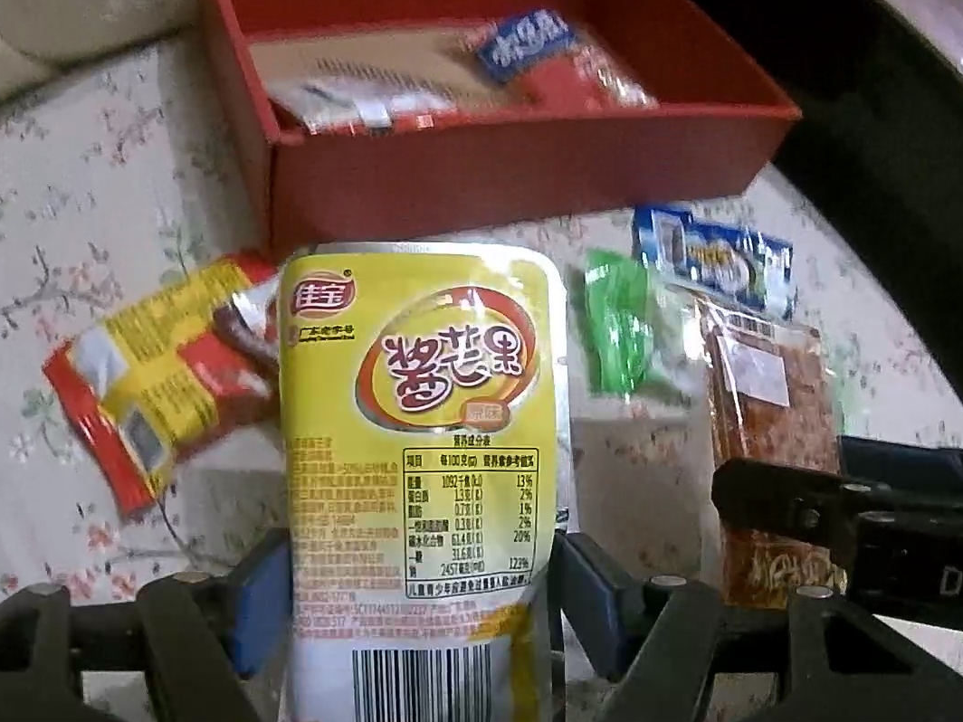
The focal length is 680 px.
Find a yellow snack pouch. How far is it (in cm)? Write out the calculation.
Position in the image: (425, 399)
Edges: (288, 492), (557, 484)
Size in pixels = sqrt((557 - 288)^2 + (492 - 484)^2) = 269 px
Physical size: about 5.8 cm
Distance from the camera = focal length * physical size / size in pixels = 680 * 5.8 / 269 = 14.7 cm
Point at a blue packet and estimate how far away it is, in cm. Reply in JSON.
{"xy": [742, 264], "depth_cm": 31.5}
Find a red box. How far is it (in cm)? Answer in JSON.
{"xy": [501, 166], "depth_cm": 27.1}
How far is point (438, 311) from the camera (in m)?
0.146
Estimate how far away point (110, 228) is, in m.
0.269
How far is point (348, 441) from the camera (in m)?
0.140
